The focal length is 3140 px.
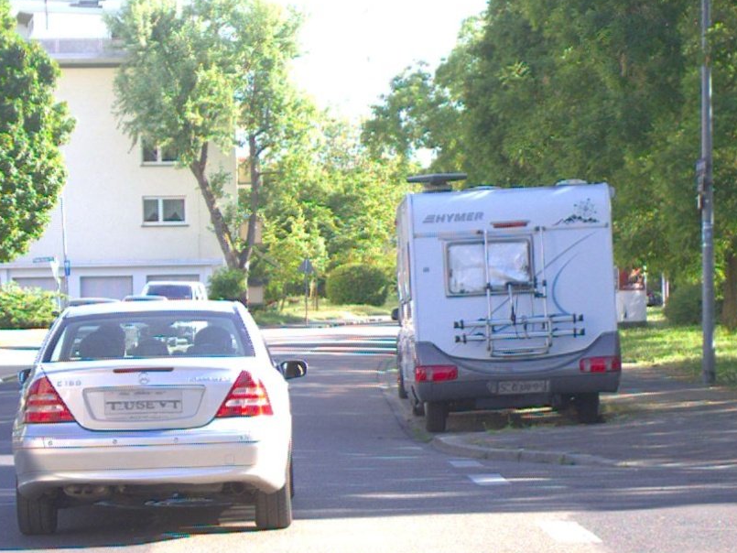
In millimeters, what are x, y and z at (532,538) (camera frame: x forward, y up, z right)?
(18754, -1556, 979)

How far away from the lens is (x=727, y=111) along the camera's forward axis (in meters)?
43.4

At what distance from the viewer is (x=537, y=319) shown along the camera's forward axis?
34.0 metres

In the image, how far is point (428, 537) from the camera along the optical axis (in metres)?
18.9

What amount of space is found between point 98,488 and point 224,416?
0.84 metres

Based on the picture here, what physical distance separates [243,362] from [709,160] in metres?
24.9

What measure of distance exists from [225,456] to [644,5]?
1836 cm

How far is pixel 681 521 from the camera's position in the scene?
1984cm

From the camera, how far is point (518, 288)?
112ft

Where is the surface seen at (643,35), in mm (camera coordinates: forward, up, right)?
(35278, 2670, 3058)

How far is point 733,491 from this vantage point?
892 inches

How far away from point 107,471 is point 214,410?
2.31ft

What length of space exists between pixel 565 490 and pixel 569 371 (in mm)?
10977

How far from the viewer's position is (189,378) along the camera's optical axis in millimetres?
17984

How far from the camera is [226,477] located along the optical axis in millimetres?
17912

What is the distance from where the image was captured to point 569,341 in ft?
112

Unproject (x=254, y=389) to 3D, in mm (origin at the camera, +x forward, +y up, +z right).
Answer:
(18032, -644, -651)
